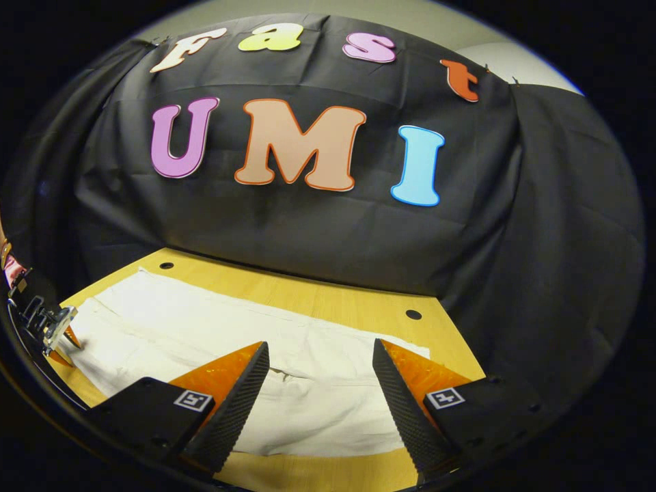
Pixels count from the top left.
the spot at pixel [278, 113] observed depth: 481mm
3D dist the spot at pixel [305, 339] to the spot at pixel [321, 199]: 395mm
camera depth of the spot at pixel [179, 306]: 397mm
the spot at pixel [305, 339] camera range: 407mm
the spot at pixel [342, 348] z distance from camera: 397mm
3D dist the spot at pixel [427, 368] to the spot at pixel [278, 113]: 646mm
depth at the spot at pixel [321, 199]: 577mm
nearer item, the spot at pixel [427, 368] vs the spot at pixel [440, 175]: the spot at pixel [427, 368]
